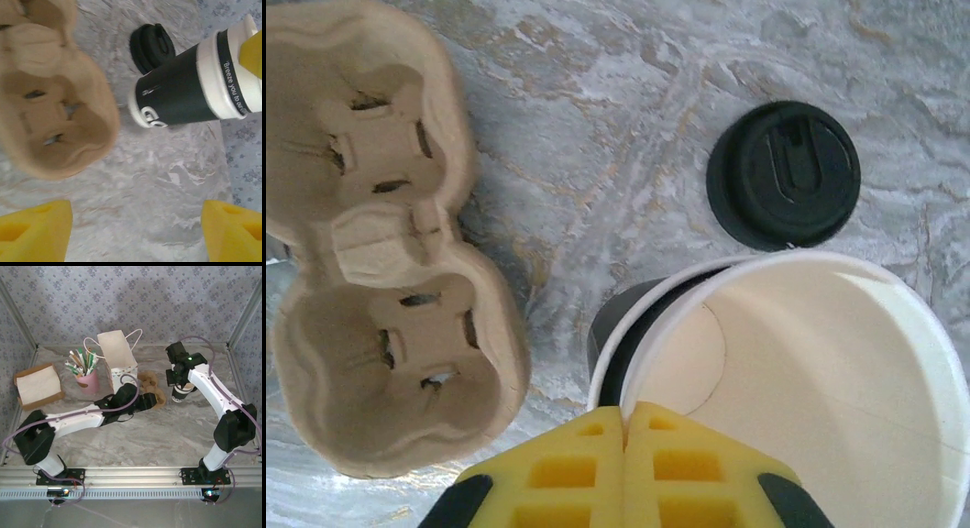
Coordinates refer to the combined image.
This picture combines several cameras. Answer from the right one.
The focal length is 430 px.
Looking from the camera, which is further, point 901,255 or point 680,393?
point 901,255

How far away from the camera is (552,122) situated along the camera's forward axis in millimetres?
256

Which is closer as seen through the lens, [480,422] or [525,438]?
[480,422]

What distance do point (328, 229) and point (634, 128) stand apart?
0.171m

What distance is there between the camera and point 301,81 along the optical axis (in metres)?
0.207

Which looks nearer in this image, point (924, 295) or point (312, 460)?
point (312, 460)

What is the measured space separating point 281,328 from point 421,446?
82 mm

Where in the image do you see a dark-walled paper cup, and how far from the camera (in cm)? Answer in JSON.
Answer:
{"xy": [794, 385], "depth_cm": 14.1}

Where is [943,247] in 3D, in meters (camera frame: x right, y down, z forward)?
(0.216, -0.011, 0.284)

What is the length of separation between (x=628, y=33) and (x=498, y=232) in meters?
0.144

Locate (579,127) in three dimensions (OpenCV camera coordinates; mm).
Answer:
(-24, -83, 258)

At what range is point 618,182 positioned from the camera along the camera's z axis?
261mm

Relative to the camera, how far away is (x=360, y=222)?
0.632 feet

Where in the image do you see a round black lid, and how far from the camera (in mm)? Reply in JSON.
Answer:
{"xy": [783, 175], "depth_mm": 238}

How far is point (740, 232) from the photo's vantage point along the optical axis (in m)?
0.255

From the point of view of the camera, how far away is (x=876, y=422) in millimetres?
120

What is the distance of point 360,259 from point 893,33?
1.112 ft

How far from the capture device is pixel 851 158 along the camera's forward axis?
0.242 m

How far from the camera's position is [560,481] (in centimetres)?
7.2

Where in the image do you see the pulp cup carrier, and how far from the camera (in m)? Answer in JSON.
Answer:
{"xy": [377, 275], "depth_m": 0.197}
